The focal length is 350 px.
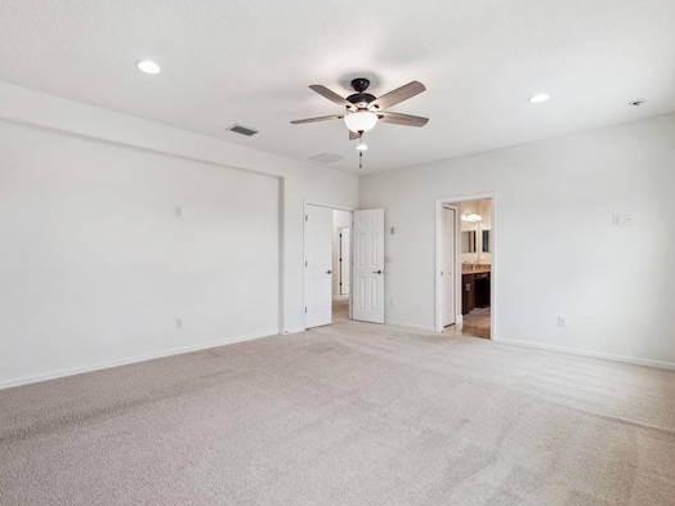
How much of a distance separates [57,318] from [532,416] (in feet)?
14.4

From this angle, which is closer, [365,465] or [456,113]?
[365,465]

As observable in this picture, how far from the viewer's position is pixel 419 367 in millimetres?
3875

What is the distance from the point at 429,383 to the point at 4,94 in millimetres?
4706

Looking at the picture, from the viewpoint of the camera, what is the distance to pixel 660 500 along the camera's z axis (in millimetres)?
1832

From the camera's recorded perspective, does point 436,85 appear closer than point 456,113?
Yes

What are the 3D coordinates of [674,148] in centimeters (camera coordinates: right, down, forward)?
(353, -109, 392)

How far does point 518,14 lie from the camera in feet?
7.49

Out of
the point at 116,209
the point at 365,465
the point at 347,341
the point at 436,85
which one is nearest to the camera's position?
the point at 365,465

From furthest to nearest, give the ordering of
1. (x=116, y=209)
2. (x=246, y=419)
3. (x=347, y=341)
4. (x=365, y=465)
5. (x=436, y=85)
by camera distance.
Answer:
(x=347, y=341), (x=116, y=209), (x=436, y=85), (x=246, y=419), (x=365, y=465)

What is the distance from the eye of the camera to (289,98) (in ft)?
11.2

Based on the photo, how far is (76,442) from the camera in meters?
2.19

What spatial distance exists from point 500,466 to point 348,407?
3.74ft

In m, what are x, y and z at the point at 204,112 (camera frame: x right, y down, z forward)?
(-1.45, -1.51, 3.72)

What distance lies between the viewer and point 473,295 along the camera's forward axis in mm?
7815

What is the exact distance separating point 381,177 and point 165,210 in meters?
3.77

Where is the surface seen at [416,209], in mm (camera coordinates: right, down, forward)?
(1294, -723, 5928)

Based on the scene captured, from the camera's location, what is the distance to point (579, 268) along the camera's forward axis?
4438 millimetres

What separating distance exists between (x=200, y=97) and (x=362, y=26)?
1.80 m

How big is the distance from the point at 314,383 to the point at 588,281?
138 inches

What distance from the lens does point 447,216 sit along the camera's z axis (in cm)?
612

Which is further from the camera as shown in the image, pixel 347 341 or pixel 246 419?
pixel 347 341

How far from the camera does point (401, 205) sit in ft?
20.1
